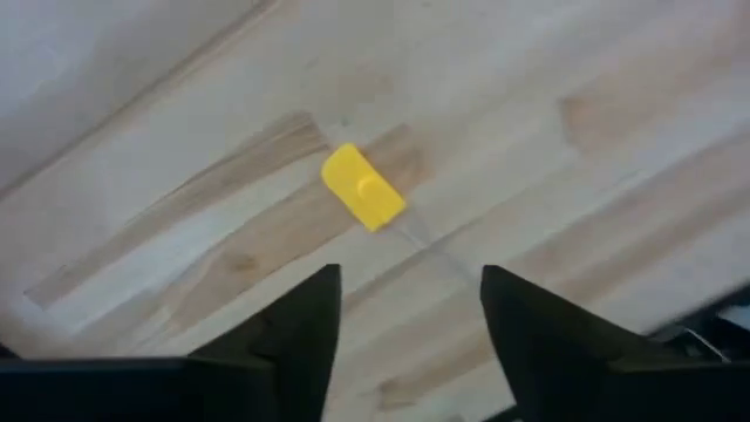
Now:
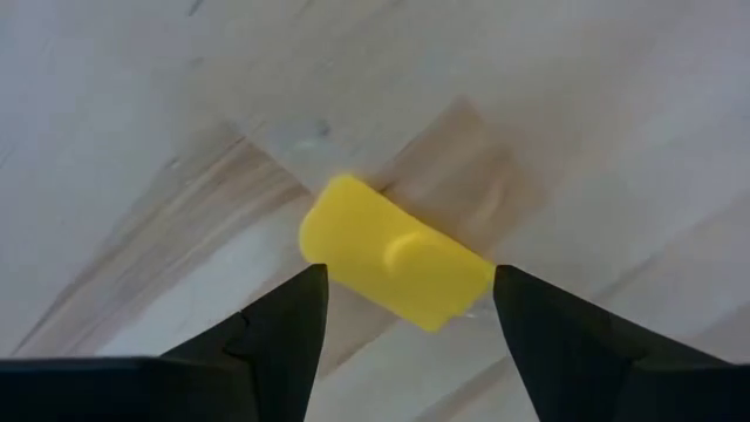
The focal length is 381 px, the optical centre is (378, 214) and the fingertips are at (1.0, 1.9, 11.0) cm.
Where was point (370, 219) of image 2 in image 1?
[355, 167]
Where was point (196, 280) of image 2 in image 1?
[266, 181]
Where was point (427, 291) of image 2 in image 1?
[374, 208]
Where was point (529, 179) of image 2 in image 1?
[428, 163]
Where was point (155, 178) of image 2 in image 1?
[267, 126]
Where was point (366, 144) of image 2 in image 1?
[360, 132]
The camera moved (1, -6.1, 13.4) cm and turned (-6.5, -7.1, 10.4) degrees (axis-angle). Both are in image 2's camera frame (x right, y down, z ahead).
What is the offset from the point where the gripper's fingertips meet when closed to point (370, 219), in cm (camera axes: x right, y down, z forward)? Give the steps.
In image 1: (355, 167)
Lens distortion: small
With the camera's turn undone = (355, 167) rotated by (6.5, 7.1, -10.4) degrees = (390, 123)
Disparity in y = 123 − 219 = -96 px
Pixels from centre = 123 − 214 = -91 px
Depth = (focal length × move down − pixels from centre × move ahead) / disparity = (381 × (-6.1) − (-91) × 13.4) / (-96) = (-2324.1 − (-1219.4)) / (-96) = -1104.7 / (-96) = 11.5 cm
Right of the camera = (x − centre x) × depth / focal length = (370 − 378) × 11.5 / 381 = -0.2 cm
Down from the camera = (y − centre y) × depth / focal length = (219 − 214) × 11.5 / 381 = 0.2 cm
Offset = (right, down, depth) − fingertips = (-0.2, 0.2, 11.5) − (1.0, 1.9, 11.0) = (-1.2, -1.7, 0.5) cm
Between the fingers? maybe
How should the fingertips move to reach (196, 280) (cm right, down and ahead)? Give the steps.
In image 1: (266, 181)
Lens distortion: small
With the camera's turn undone = (266, 181) rotated by (6.5, 7.1, -10.4) degrees = (307, 155)
Disparity in y = 155 − 280 = -125 px
Pixels from centre = 155 − 214 = -59 px
Depth = (focal length × move down − pixels from centre × move ahead) / disparity = (381 × (-6.1) − (-59) × 13.4) / (-125) = (-2324.1 − (-790.6)) / (-125) = -1533.5 / (-125) = 12.3 cm
Right of the camera = (x − centre x) × depth / focal length = (196 − 378) × 12.3 / 381 = -5.9 cm
Down from the camera = (y − centre y) × depth / focal length = (280 − 214) × 12.3 / 381 = 2.1 cm
Offset = (right, down, depth) − fingertips = (-5.9, 2.1, 12.3) − (1.0, 1.9, 11.0) = (-6.9, 0.2, 1.3) cm
Between the fingers? no
